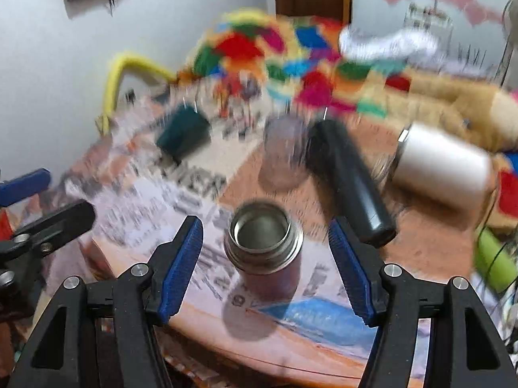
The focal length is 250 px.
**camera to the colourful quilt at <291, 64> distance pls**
The camera sees the colourful quilt at <291, 64> at a depth of 83.3 centimeters.

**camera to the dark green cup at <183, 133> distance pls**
The camera sees the dark green cup at <183, 133> at a depth of 38.5 centimeters.

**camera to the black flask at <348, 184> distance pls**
The camera sees the black flask at <348, 184> at a depth of 26.4 centimeters.

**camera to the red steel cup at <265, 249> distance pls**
The camera sees the red steel cup at <265, 249> at a depth of 15.6 centimeters.

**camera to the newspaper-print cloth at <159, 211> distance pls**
The camera sees the newspaper-print cloth at <159, 211> at a depth of 33.6 centimeters.

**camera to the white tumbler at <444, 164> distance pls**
The camera sees the white tumbler at <444, 164> at a depth of 24.4 centimeters.

